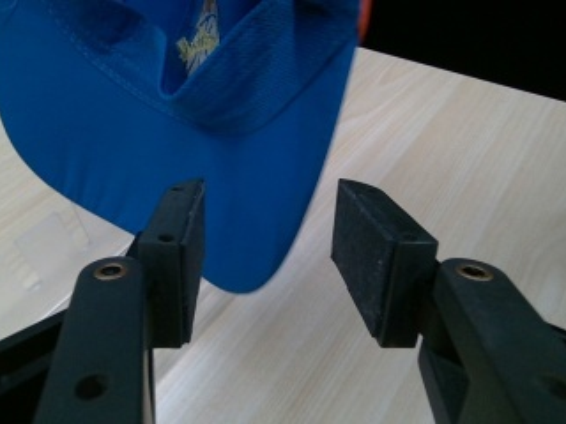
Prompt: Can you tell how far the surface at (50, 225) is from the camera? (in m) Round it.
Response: 0.22 m

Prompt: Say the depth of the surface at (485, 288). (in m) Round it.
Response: 0.07 m

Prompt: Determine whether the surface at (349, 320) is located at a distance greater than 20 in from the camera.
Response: No

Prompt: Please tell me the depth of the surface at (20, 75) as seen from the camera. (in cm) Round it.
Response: 16 cm

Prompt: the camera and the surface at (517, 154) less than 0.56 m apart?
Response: Yes

